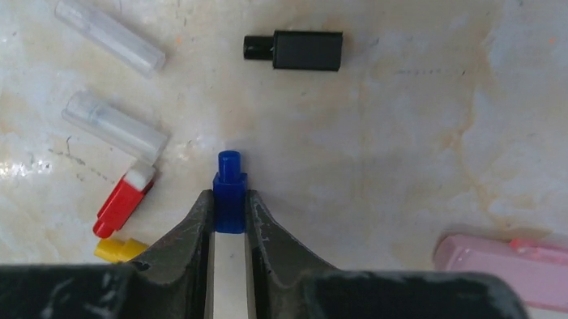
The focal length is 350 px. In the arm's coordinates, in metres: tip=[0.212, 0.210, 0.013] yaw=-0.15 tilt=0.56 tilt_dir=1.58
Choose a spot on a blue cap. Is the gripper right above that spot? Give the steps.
Blue cap: pixel (230, 178)
Spot straight below the gripper: (233, 193)
Gap right in the image ≈ 0.000 m
Gap up in the image ≈ 0.011 m
Image right, in the arm's axes = (cos(yaw), sin(yaw)) = (cos(-0.15), sin(-0.15)) = (0.989, -0.149)
Image up, in the arm's axes = (-sin(yaw), cos(yaw)) = (0.149, 0.989)
Move = gap right × image right + gap up × image up = 0.000 × (0.989, -0.149) + 0.011 × (0.149, 0.989) = (0.002, 0.011) m
New position = tip + move = (0.212, 0.210) + (0.002, 0.011) = (0.214, 0.221) m
Distance to move = √(0.002² + 0.011²) = 0.011 m
Lined up (within 0.02 m)? 0.011 < 0.02, so yes
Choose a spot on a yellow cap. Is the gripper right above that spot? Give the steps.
Yellow cap: pixel (116, 251)
Spot straight below the gripper: (233, 193)
Gap right in the image ≈ -0.052 m
Gap up in the image ≈ -0.029 m
Image right, in the arm's axes = (cos(yaw), sin(yaw)) = (cos(-0.15), sin(-0.15)) = (0.989, -0.149)
Image up, in the arm's axes = (-sin(yaw), cos(yaw)) = (0.149, 0.989)
Move = gap right × image right + gap up × image up = -0.052 × (0.989, -0.149) + (-0.029) × (0.149, 0.989) = (-0.056, -0.021) m
New position = tip + move = (0.212, 0.210) + (-0.056, -0.021) = (0.156, 0.189) m
Distance to move = √((-0.056)² + (-0.021)²) = 0.060 m
Lined up (within 0.02 m)? 0.060 ≥ 0.02, so no
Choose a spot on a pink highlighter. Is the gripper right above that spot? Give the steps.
Pink highlighter: pixel (540, 267)
Spot straight below the gripper: (233, 193)
Gap right in the image ≈ 0.121 m
Gap up in the image ≈ -0.018 m
Image right, in the arm's axes = (cos(yaw), sin(yaw)) = (cos(-0.15), sin(-0.15)) = (0.989, -0.149)
Image up, in the arm's axes = (-sin(yaw), cos(yaw)) = (0.149, 0.989)
Move = gap right × image right + gap up × image up = 0.121 × (0.989, -0.149) + (-0.018) × (0.149, 0.989) = (0.117, -0.036) m
New position = tip + move = (0.212, 0.210) + (0.117, -0.036) = (0.329, 0.174) m
Distance to move = √(0.117² + (-0.036)²) = 0.122 m
Lined up (within 0.02 m)? 0.122 ≥ 0.02, so no
